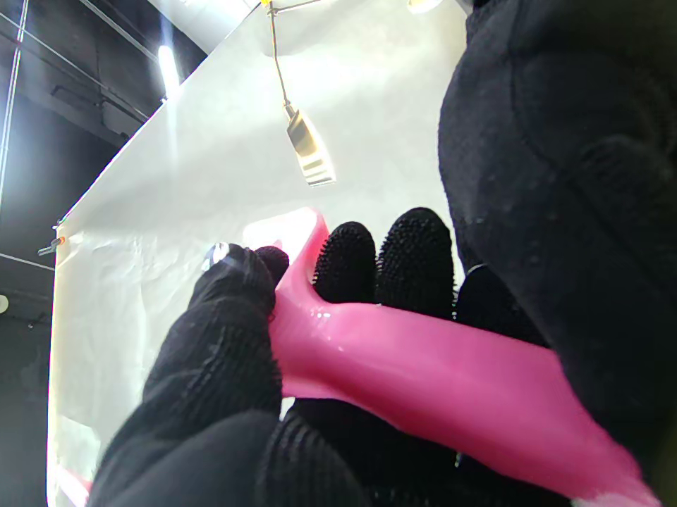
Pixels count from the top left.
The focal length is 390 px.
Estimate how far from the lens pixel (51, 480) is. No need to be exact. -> 0.7 meters
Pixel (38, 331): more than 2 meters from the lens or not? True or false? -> True
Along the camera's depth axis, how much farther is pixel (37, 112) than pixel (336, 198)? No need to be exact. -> 2.5 meters
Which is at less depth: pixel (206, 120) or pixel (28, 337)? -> Pixel (206, 120)
